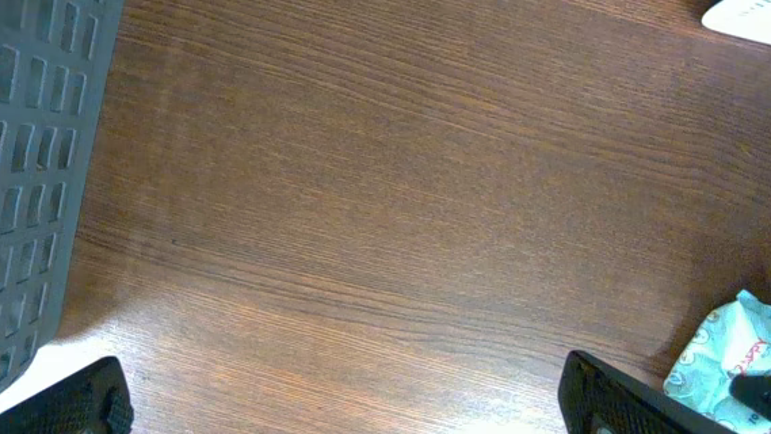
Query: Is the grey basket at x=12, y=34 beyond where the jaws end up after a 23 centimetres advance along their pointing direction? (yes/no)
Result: no
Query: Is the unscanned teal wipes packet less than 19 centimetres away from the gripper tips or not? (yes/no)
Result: no
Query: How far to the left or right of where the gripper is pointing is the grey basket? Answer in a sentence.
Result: To be in line with the grey basket, the fingertips should slide 17.0 centimetres to the left.
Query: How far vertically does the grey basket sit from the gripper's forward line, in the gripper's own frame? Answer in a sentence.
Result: Relative to where the jaws point in the wrist view, the grey basket is 6.1 centimetres up.
